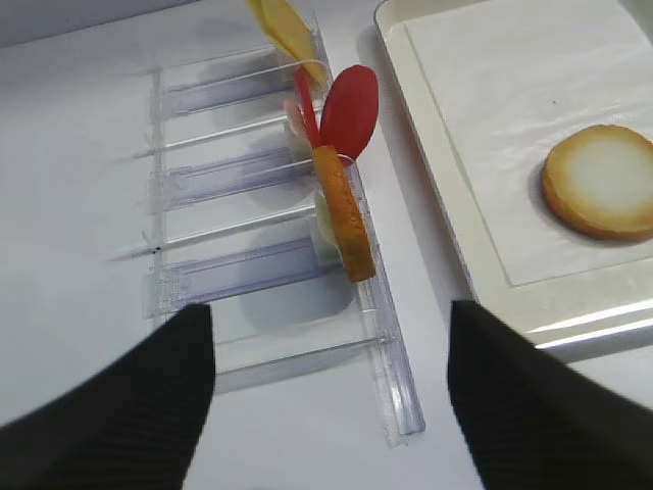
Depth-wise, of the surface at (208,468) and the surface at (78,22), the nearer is the surface at (208,468).
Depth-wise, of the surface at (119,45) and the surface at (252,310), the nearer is the surface at (252,310).
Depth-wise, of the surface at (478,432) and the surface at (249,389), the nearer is the surface at (478,432).
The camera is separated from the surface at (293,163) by 17.6 in.
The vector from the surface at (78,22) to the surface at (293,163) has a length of 13.6 in.
